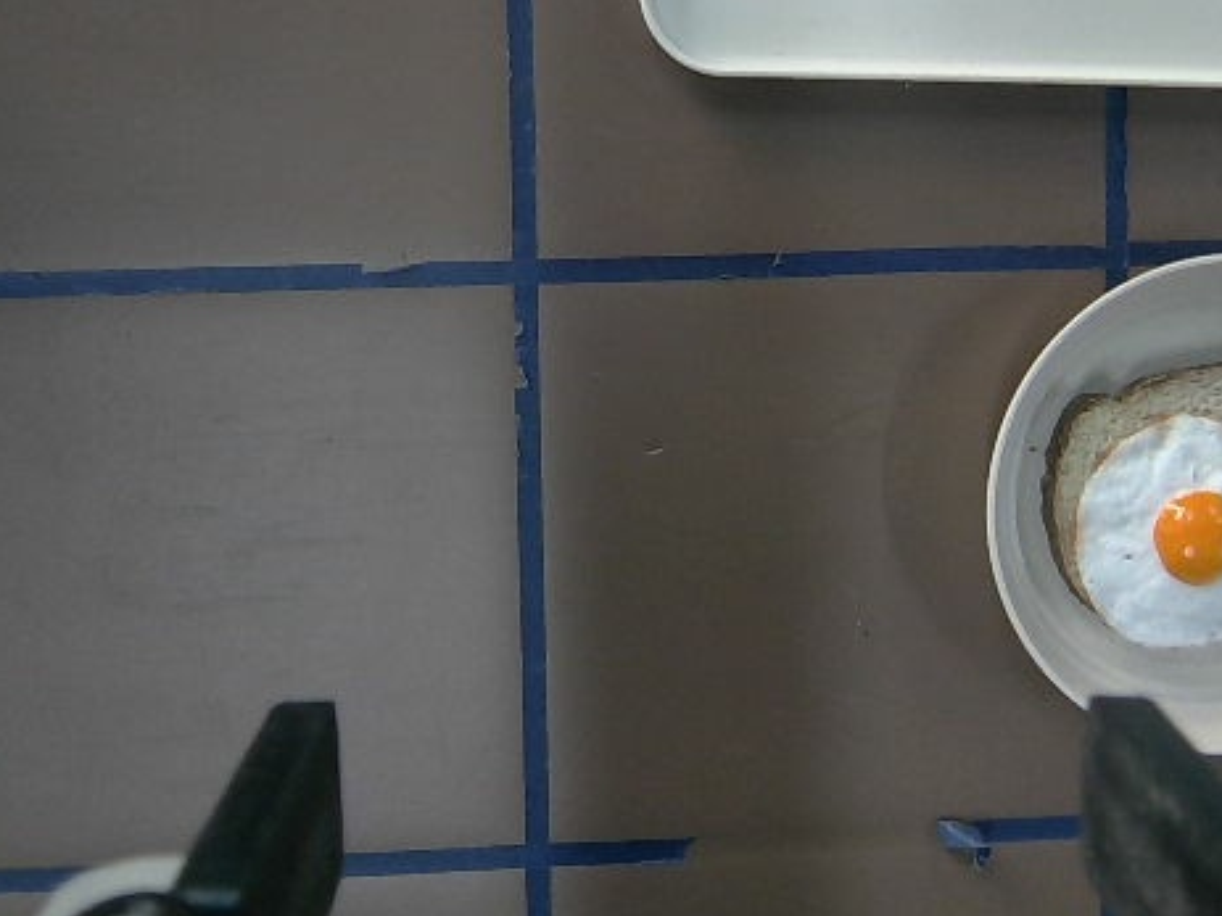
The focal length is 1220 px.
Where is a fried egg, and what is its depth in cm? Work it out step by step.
Position in the image: (1194, 523)
Endpoints: (1191, 418), (1191, 645)
Size in the image = 645 - 418 = 227 px
True size ≈ 8.9 cm
Distance from the camera = focal length * true size / size in the image = 1220 * 8.9 / 227 = 47.8 cm
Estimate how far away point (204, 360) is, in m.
0.480
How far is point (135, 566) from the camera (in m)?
0.482
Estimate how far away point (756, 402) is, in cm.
49.2
